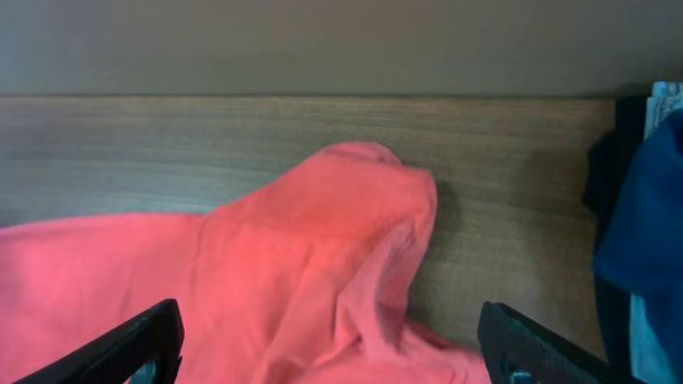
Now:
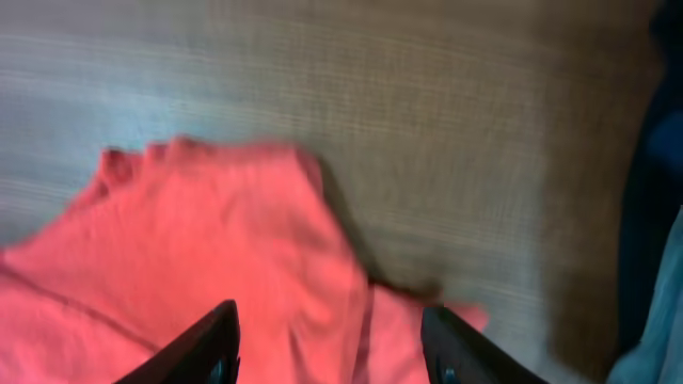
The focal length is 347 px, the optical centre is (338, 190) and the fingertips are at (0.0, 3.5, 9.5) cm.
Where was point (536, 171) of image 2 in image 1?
[533, 291]
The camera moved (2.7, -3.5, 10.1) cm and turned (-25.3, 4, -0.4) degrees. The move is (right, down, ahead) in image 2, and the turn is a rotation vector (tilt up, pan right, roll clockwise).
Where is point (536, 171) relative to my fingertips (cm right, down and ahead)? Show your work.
In image 1: (533, 291)
Lens distortion: small
Without the rotation = (533, 291) rotated by (25.3, -4, 0.4) degrees = (497, 135)
Shift in x = 497 - 536 = -39 px
Pixels from centre = 497 - 338 = 159 px
Depth = (focal length × move right - pixels from centre × move ahead) / shift = (347 × 2.7 - 159 × 10.1) / (-39) = (936.9 - 1605.9) / (-39) = -669 / (-39) = 17.2 cm
Right of the camera = (x - centre x) × depth / focal length = (536 - 338) × 17.2 / 347 = 9.8 cm
Down from the camera = (y - centre y) × depth / focal length = (171 - 190) × 17.2 / 347 = -0.9 cm
From the fingertips = (right, down, depth) - fingertips = (9.8, -0.9, 17.2) - (0.0, 3.5, 9.5) = (9.8, -4.4, 7.7) cm
Between the fingers? no
